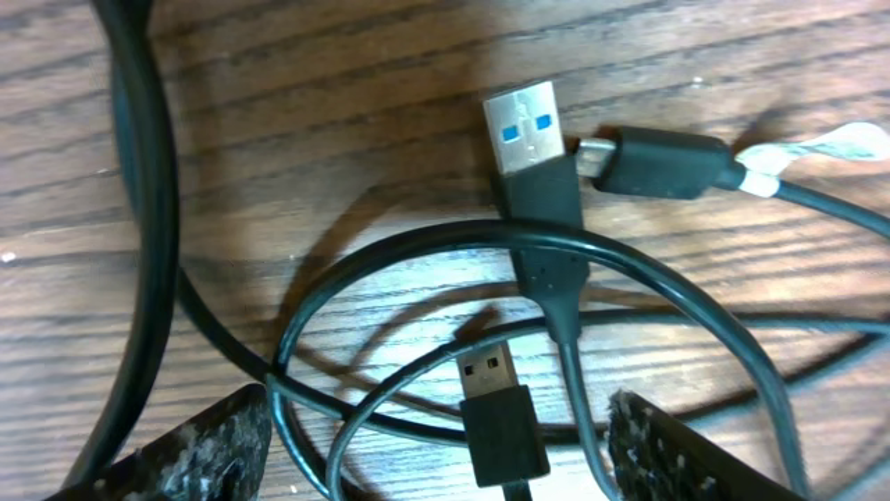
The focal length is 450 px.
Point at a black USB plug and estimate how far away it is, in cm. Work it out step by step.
Pixel: (505, 443)
Edges: (467, 434), (535, 416)
Apparent span = √((535 - 467)² + (434 - 416)²) = 70 px
Physical span ≈ 1.5 cm
Distance from the camera = focal length × physical span / apparent span = 450 × 1.5 / 70 = 9.6 cm
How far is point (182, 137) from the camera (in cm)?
8.0
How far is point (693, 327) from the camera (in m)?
0.108
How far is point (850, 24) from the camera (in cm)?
7.8
